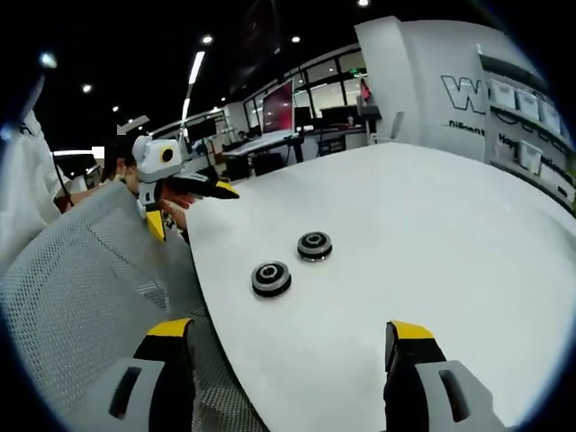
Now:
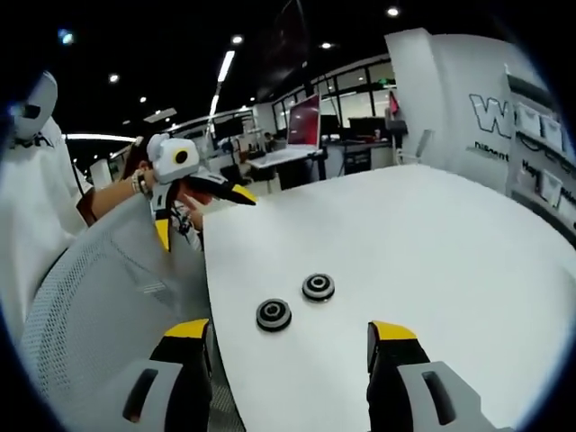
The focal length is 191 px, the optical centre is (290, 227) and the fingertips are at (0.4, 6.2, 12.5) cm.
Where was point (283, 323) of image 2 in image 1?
[282, 285]
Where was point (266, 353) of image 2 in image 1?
[266, 320]
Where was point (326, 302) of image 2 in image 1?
[323, 260]
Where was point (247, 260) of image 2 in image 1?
[234, 236]
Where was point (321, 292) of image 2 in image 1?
[318, 248]
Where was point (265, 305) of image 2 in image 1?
[260, 268]
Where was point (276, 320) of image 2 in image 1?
[274, 282]
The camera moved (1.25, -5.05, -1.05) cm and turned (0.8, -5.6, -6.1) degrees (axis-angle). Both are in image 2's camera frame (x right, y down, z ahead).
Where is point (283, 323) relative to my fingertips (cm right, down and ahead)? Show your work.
Match in image 1: (282, 285)
Lens distortion: too large to triangulate
Depth ≈ 20.1 cm
Right of the camera ≈ -0.8 cm
Down from the camera ≈ 11.1 cm
From the fingertips = (right, down, depth) − fingertips = (-0.8, 11.1, 20.1) − (0.4, 6.2, 12.5) = (-1.2, 4.9, 7.6) cm
If I closed now, would that point be between the fingertips? no
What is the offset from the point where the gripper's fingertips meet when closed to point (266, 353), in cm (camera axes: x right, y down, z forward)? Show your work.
Match in image 1: (266, 320)
Lens distortion: too large to triangulate
Depth ≈ 18.3 cm
Right of the camera ≈ -2.7 cm
Down from the camera ≈ 14.4 cm
From the fingertips = (right, down, depth) − fingertips = (-2.7, 14.4, 18.3) − (0.4, 6.2, 12.5) = (-3.1, 8.2, 5.8) cm
If I closed now, would that point be between the fingertips? no
